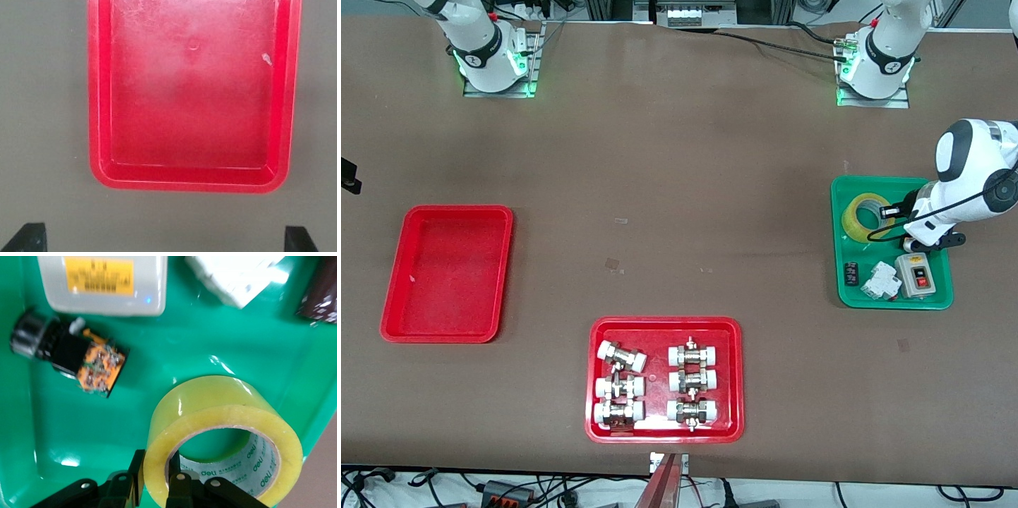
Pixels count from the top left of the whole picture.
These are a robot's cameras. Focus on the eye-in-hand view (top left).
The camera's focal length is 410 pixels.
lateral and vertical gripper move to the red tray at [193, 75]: Right: 1.2 cm; up: 3.1 cm
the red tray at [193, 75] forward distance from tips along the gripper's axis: 38.5 cm
